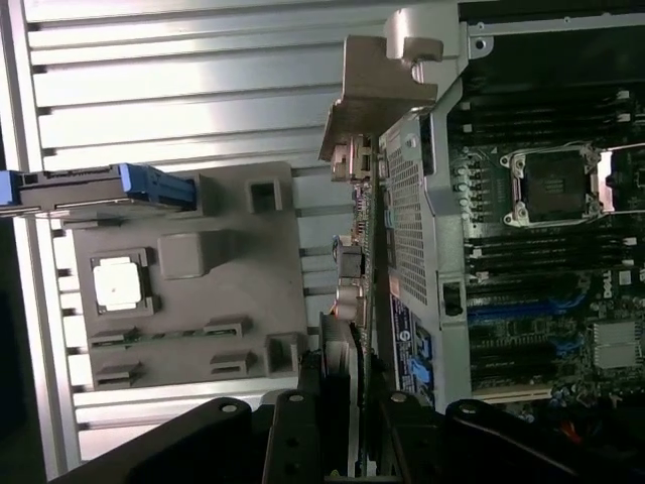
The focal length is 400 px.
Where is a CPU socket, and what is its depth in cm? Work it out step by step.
Location: (554, 180)
Endpoints: (512, 187), (597, 183)
Size in pixels = √((597 − 512)² + (187 − 183)²) = 85 px
True size ≈ 8.1 cm
Distance from the camera = focal length × true size / size in pixels = 400 × 8.1 / 85 = 38.1 cm
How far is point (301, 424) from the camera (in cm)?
9.1
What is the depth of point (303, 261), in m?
0.399
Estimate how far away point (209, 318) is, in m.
0.394
